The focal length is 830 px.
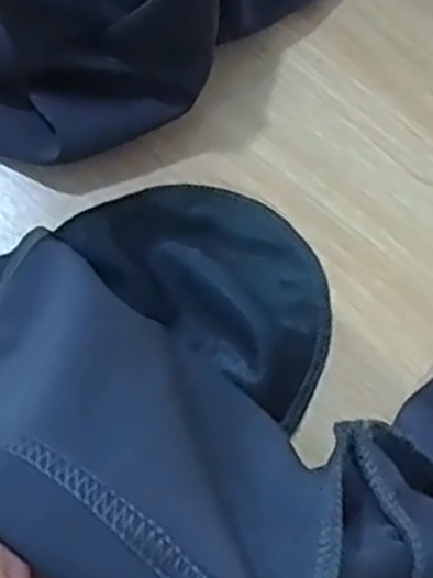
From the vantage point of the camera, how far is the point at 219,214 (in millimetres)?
379

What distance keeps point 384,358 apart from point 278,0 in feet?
0.580

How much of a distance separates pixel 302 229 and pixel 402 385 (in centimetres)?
8.2

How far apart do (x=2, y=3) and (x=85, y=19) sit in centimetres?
3.6

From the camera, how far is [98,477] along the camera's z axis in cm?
21.7

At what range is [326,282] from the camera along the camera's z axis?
38.6 cm

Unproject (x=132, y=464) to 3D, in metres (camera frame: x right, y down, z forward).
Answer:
(-0.022, 0.045, 0.224)

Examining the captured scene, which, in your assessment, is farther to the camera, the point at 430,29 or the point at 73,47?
the point at 430,29

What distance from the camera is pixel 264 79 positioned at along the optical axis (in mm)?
412

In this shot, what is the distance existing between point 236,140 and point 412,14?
4.67 inches

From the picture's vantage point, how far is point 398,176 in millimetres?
402

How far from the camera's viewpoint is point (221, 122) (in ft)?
1.322

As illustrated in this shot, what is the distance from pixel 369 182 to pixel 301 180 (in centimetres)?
3.3

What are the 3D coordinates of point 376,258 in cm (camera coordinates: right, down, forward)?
(7.5, -1.5, 39.2)

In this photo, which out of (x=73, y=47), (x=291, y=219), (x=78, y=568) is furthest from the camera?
(x=291, y=219)

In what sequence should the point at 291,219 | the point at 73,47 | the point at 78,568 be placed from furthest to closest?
1. the point at 291,219
2. the point at 73,47
3. the point at 78,568

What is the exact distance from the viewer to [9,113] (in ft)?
1.267

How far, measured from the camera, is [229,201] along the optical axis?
1.255 feet

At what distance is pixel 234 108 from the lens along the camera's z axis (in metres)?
0.406

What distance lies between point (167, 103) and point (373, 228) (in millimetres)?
114

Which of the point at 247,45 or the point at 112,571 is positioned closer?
the point at 112,571

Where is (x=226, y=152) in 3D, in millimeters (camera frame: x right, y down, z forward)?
(5, -67, 400)

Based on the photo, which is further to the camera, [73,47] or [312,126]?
[312,126]
